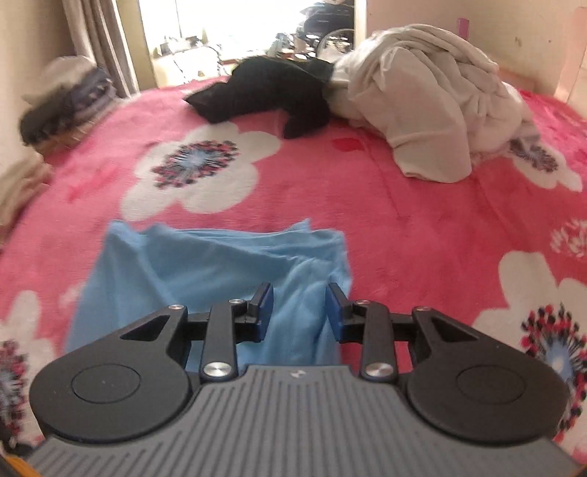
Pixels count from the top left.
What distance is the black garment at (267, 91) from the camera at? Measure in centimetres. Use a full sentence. The picture puts the black garment at (267, 91) at a depth of 44.0 cm.
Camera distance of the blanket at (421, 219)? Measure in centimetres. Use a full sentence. The blanket at (421, 219) appears at a camera distance of 26.3 cm.
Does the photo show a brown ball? no
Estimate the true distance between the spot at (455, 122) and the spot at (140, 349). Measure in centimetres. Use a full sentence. The spot at (140, 349) lies at a distance from the spot at (455, 122) of about 35.9 cm.
